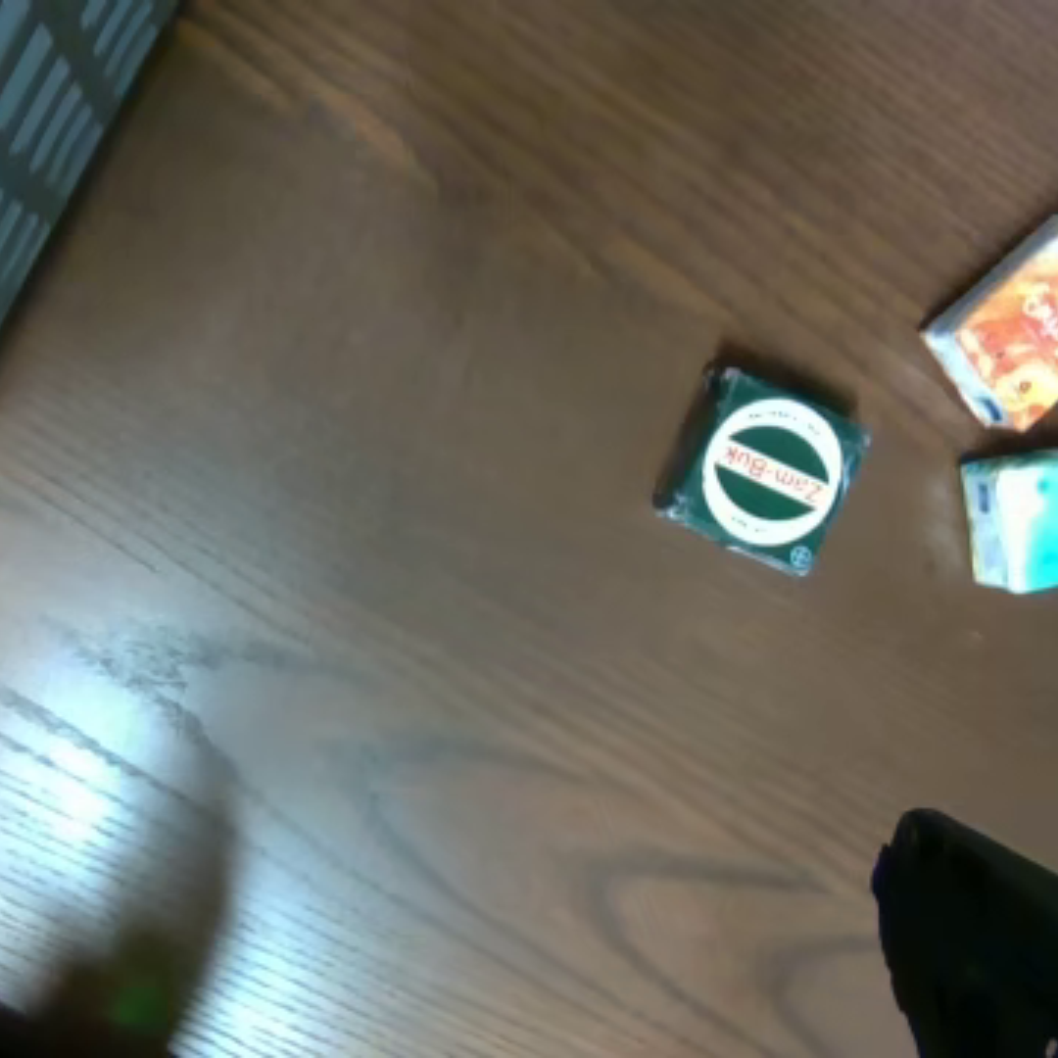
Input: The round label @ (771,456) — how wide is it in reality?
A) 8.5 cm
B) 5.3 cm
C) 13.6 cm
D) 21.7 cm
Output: B) 5.3 cm
